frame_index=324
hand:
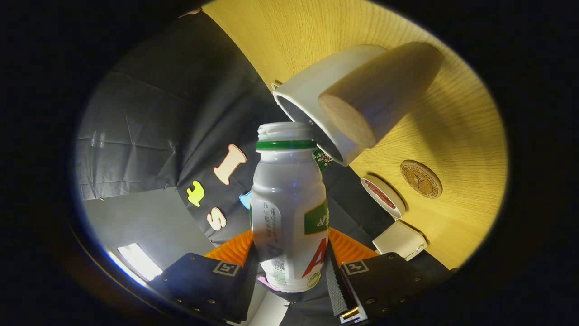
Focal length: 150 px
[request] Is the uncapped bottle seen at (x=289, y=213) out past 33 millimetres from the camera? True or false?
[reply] True.
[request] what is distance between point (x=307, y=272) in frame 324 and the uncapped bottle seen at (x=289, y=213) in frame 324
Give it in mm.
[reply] 72 millimetres.
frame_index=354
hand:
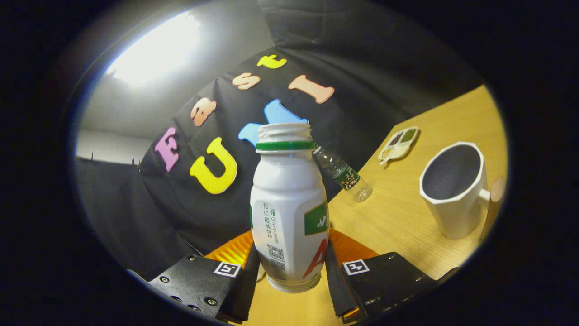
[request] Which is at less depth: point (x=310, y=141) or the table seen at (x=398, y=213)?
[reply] Point (x=310, y=141).
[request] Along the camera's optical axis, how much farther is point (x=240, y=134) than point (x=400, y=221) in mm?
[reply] 648 millimetres.
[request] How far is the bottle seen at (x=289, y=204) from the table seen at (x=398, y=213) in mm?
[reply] 239 millimetres.
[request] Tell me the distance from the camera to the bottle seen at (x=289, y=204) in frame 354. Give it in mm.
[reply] 80 millimetres.
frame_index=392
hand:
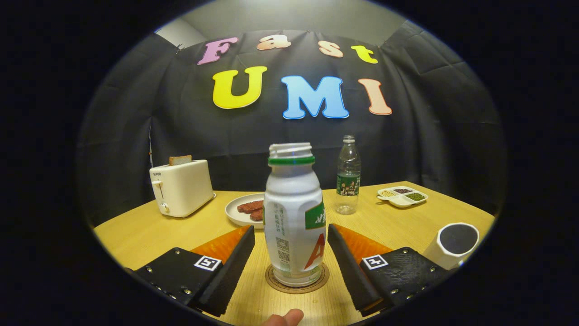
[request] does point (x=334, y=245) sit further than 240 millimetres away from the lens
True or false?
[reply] False.
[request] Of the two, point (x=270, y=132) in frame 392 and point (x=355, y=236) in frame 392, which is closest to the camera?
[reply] Point (x=355, y=236) in frame 392.
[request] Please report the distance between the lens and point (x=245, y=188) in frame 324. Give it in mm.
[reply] 888 millimetres.
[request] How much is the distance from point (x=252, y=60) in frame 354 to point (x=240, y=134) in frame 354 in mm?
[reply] 801 millimetres.
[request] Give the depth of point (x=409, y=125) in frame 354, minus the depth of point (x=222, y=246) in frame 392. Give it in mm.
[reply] 406 millimetres.
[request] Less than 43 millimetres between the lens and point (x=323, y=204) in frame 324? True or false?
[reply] False.
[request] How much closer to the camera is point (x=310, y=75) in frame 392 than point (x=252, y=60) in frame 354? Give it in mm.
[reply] 207 millimetres.
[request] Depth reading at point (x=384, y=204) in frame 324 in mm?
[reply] 440 millimetres.
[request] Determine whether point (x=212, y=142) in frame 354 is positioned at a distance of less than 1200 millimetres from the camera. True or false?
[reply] True.
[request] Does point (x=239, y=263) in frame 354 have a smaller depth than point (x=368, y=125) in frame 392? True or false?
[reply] True.
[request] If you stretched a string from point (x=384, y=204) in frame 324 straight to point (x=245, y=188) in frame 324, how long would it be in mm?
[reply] 764 millimetres.
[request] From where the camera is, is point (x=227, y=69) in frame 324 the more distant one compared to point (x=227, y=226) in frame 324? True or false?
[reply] False.
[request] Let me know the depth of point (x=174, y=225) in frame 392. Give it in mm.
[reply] 259 millimetres.
